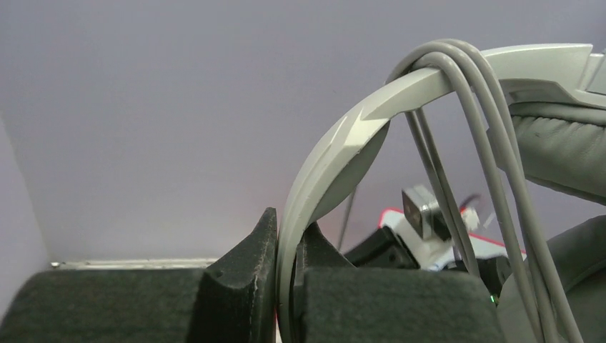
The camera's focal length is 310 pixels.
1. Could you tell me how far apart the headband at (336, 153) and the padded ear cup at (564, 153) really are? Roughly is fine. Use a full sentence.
The Euclidean distance from the headband at (336, 153) to the padded ear cup at (564, 153) measures 8 centimeters.
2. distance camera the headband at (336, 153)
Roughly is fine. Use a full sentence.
The headband at (336, 153) has a depth from the camera of 9 centimeters.
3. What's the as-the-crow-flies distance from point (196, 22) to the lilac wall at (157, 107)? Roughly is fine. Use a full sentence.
From point (196, 22) to the lilac wall at (157, 107) it is 17 centimeters.
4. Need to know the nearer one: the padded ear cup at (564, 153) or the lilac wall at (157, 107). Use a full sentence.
Between the padded ear cup at (564, 153) and the lilac wall at (157, 107), the lens is nearest to the padded ear cup.
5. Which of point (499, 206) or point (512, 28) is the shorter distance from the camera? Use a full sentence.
Between point (512, 28) and point (499, 206), the nearer to the camera turns out to be point (499, 206).
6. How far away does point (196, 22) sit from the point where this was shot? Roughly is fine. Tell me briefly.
The z-distance from the camera to point (196, 22) is 50 centimeters.
